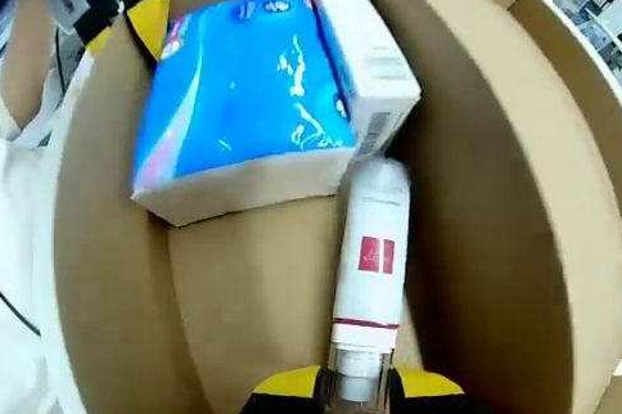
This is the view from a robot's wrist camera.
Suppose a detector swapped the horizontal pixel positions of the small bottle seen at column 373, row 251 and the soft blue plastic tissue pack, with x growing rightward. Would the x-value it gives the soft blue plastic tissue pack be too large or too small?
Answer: too large
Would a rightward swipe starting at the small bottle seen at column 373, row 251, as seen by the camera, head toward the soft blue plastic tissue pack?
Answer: no
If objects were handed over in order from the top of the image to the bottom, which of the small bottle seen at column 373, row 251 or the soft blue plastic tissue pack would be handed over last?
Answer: the small bottle
